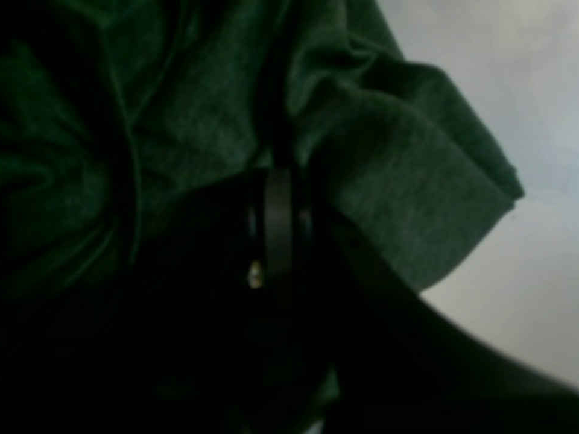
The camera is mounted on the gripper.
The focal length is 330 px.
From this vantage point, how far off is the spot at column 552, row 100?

I'd estimate 4.9 in.

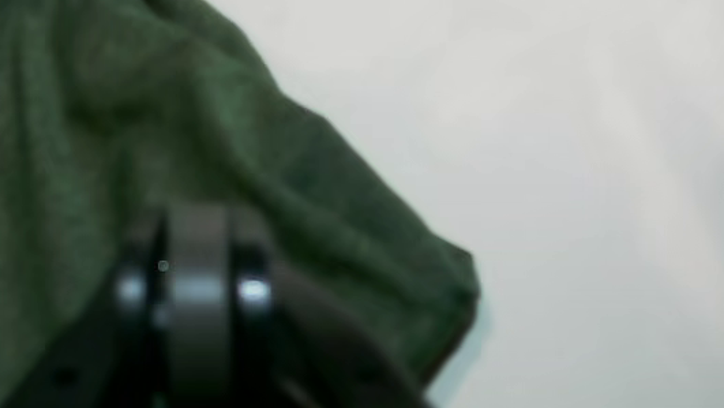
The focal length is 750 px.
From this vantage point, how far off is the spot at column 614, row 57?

I'd estimate 7.5 in.

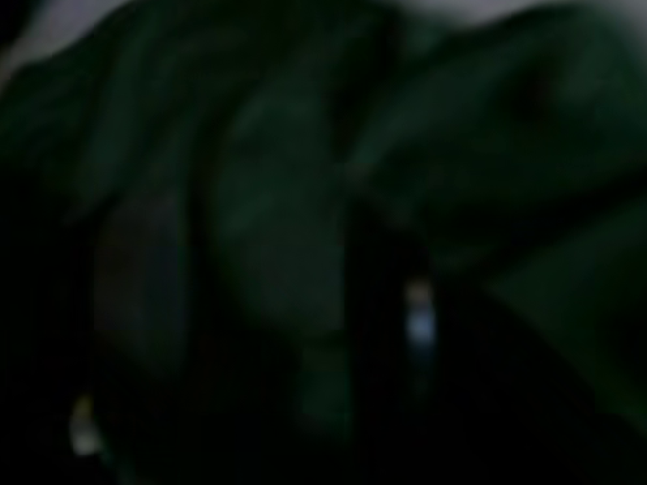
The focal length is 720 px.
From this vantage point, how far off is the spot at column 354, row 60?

I'd estimate 7.3 in.

